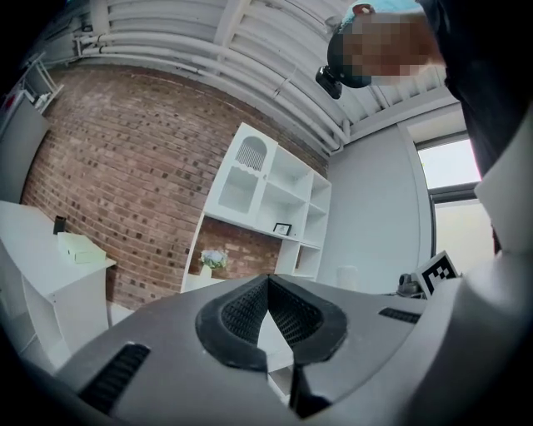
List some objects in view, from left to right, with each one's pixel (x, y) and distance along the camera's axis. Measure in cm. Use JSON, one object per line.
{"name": "flower vase", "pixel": [206, 272], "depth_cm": 68.6}
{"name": "white shelf cabinet", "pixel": [258, 185], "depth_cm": 77.6}
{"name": "white cylinder", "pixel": [347, 276], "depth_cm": 18.7}

